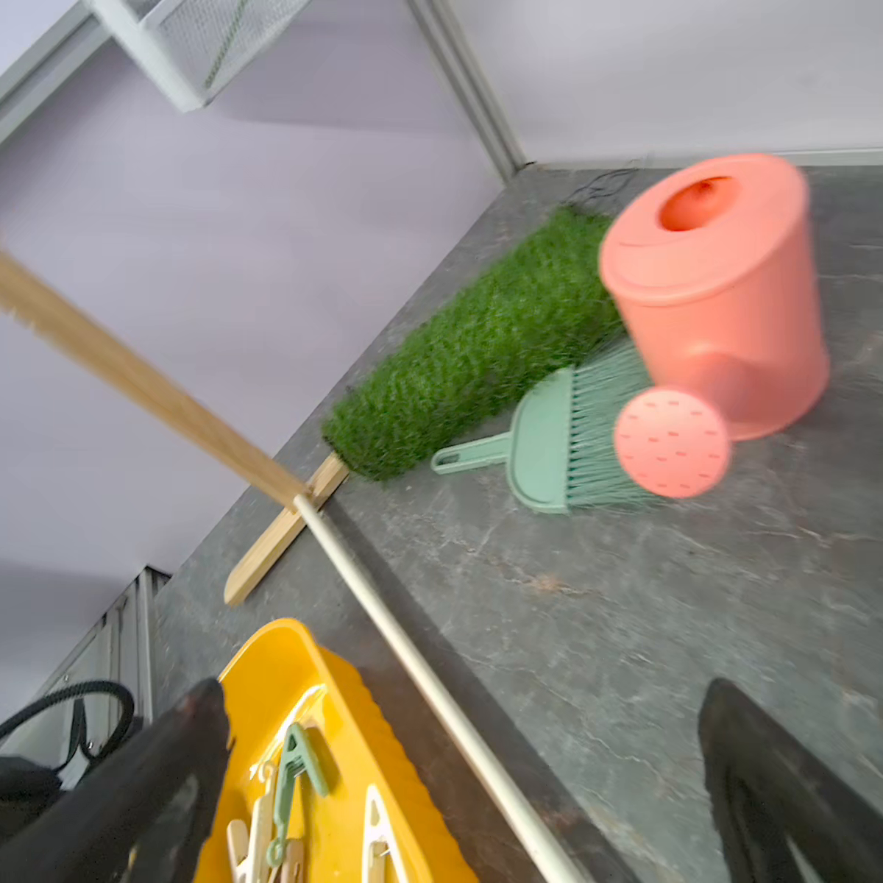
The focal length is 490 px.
Operator: Measure how far the white bottom rod is from the gripper's fingertips. In mm, please. Use a full sentence.
Robot: From the fingertips, the distance to the white bottom rod comes to 227 mm.
Operator: I need to line up with the teal plastic hand brush. How far sideways? In mm, please. Use a full sentence.
Robot: Measured left/right from the fingertips, the teal plastic hand brush sits 61 mm to the right.
Operator: What's the remaining forward stroke to the teal plastic hand brush? In mm, please. Use a full sentence.
Robot: The approach depth from the fingertips to the teal plastic hand brush is about 265 mm.
